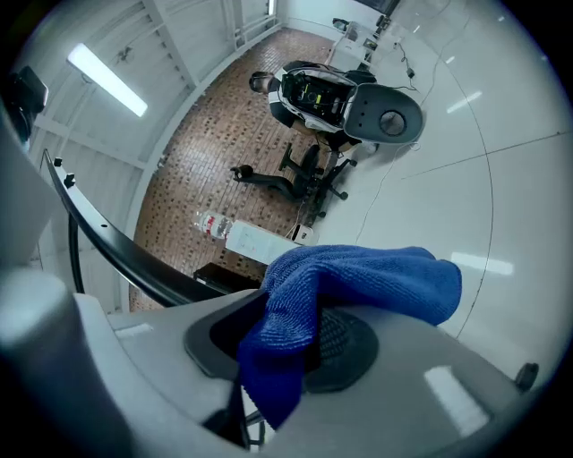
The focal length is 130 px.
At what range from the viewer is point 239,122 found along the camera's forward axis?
5.001ft

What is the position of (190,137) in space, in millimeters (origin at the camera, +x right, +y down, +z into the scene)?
(-1274, -1206, 1463)

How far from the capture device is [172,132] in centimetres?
141.3

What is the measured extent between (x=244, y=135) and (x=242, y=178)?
771mm

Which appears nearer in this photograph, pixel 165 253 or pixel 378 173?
pixel 378 173

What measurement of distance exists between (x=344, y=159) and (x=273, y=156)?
2.750ft

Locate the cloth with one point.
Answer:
[358,278]

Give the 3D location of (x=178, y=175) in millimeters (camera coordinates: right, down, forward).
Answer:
(-1359, -640, 1462)

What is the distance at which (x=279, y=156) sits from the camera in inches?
62.20

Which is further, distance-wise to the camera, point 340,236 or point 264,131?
point 264,131

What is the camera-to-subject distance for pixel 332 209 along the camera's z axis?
118.0 cm

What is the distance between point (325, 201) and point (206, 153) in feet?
5.217

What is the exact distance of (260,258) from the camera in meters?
1.193

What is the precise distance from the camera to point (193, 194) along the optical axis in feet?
4.873

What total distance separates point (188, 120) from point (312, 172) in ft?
6.525

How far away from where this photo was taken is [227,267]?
4.977ft

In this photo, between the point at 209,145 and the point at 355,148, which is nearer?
the point at 355,148

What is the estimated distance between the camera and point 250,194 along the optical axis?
1548 mm
